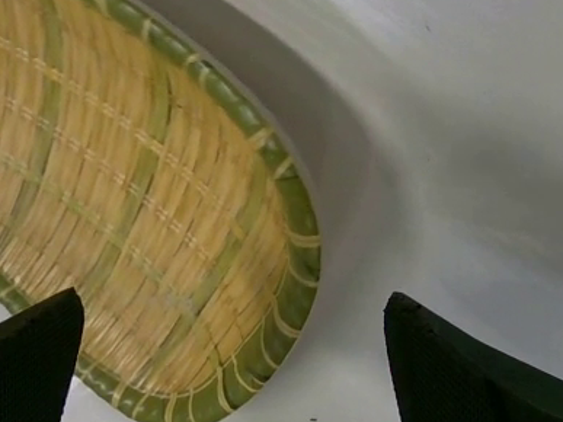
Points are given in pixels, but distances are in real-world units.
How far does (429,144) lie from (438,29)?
3.0 cm

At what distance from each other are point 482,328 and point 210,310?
95 millimetres

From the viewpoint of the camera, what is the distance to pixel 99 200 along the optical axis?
8.84 inches

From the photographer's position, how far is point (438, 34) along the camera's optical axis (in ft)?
0.48

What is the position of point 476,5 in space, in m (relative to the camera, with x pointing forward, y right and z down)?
(0.139, 0.046, -0.049)

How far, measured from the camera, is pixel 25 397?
0.11 m

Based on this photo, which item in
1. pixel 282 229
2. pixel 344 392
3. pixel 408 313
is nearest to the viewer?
pixel 408 313

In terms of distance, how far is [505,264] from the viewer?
164mm

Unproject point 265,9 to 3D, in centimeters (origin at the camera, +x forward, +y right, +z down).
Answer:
(16.5, -0.5, -5.8)

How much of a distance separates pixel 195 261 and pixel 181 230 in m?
0.01

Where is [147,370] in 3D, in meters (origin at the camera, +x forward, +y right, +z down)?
(0.232, -0.056, 0.066)

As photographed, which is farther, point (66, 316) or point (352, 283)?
point (352, 283)

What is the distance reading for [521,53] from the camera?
0.14m

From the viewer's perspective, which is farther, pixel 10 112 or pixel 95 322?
pixel 95 322

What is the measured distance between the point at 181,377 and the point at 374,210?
106 millimetres

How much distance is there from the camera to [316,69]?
166 millimetres

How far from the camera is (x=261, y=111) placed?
0.462 feet

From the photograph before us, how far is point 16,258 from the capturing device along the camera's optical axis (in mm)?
245

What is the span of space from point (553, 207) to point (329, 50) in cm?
7.3

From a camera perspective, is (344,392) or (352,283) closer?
(352,283)

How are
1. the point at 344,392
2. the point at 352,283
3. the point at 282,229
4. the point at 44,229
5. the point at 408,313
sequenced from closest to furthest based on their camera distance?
the point at 408,313
the point at 282,229
the point at 352,283
the point at 344,392
the point at 44,229

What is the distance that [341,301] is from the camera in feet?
0.65
